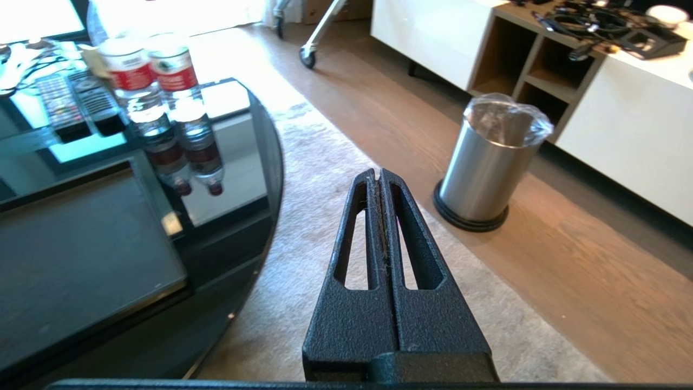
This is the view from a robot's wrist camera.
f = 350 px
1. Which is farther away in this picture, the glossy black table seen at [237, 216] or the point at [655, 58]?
the point at [655, 58]
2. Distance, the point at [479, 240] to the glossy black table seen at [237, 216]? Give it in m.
0.764 meters
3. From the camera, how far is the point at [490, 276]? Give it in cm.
92.7 centimeters
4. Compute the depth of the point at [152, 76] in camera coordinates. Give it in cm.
54.4 centimeters
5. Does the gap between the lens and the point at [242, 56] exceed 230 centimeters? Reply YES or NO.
NO
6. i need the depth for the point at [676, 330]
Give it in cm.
85.5 centimeters
